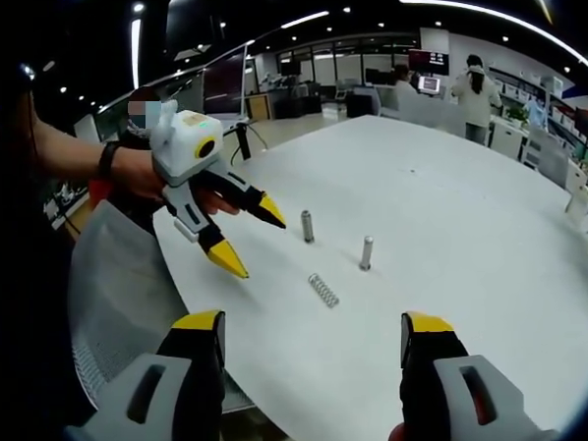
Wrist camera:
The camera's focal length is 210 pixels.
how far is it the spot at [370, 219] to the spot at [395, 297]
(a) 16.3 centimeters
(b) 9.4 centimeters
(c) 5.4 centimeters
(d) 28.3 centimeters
(a)
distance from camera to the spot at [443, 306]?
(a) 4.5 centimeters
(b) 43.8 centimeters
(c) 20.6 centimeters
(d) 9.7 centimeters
(c)
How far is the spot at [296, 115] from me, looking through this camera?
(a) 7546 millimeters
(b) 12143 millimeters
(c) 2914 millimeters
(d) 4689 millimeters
(d)
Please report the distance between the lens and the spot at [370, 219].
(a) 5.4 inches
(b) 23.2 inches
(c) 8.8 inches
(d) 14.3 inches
(d)
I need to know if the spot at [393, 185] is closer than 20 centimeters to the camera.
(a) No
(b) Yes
(a)
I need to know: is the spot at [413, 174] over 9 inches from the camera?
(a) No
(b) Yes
(b)
